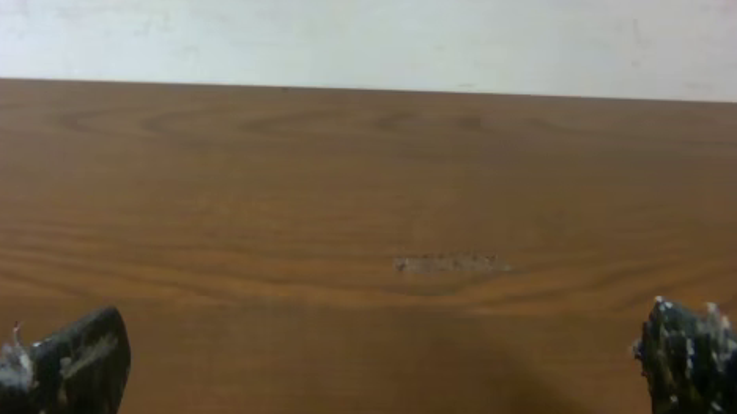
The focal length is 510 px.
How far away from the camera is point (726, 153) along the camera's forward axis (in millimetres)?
488

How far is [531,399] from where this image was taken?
274 mm

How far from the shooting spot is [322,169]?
0.452 metres

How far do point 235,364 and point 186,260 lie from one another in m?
0.098

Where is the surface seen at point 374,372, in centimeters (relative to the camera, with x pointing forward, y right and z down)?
(28.6, 0.3, 9.0)

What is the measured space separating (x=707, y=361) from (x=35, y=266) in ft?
1.266

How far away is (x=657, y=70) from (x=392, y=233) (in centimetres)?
40.0

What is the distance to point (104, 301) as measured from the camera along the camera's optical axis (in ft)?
1.062

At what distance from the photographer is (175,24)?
0.560 m

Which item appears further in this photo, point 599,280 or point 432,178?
point 432,178

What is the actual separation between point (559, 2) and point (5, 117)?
592 mm

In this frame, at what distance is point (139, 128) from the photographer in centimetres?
51.0

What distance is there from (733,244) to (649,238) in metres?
0.061

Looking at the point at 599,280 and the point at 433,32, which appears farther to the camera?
the point at 433,32

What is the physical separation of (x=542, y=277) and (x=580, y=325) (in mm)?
43

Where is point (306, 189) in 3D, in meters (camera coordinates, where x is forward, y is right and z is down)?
(0.426, -0.051, -0.015)

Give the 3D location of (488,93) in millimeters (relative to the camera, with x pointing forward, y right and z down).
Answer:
(590, 142, -133)

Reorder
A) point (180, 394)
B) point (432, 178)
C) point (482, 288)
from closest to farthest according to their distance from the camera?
point (180, 394) → point (482, 288) → point (432, 178)

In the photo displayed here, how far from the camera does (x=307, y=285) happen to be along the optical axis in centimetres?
33.8

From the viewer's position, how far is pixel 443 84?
58.3 cm

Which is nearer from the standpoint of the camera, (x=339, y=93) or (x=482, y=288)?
(x=482, y=288)

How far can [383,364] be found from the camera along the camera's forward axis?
0.952 ft

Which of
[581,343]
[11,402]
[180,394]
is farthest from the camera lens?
[581,343]
